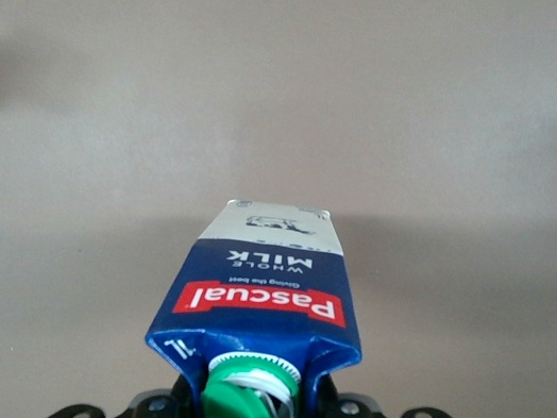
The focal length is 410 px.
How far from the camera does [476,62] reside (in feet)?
1.51

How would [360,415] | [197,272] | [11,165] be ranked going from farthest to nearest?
[11,165]
[197,272]
[360,415]

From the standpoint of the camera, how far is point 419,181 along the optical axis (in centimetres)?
47.0

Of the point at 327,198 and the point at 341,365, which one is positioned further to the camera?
the point at 327,198

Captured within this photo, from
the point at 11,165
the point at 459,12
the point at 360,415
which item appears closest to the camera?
the point at 360,415

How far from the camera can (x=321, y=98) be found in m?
0.47

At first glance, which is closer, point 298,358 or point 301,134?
point 298,358

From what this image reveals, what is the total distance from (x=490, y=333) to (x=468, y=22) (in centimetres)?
35.5

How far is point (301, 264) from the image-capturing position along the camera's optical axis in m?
0.17

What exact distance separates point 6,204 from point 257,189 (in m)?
0.30

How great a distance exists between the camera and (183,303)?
0.13m

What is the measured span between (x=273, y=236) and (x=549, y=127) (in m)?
0.41

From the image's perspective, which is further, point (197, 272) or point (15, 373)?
point (15, 373)

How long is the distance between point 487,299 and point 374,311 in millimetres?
132

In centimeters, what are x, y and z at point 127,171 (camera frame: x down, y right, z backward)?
(-4.3, -17.8, -48.8)

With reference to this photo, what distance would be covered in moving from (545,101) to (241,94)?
340 mm

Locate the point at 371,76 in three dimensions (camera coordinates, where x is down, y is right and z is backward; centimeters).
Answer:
(-14.8, 10.4, -46.7)

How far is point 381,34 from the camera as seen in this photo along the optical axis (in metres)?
0.46

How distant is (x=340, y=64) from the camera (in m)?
0.47

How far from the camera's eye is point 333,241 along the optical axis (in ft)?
0.67

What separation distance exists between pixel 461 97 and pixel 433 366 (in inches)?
12.40

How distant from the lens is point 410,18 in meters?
0.46

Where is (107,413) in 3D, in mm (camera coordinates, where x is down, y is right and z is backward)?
(258, -216, -507)
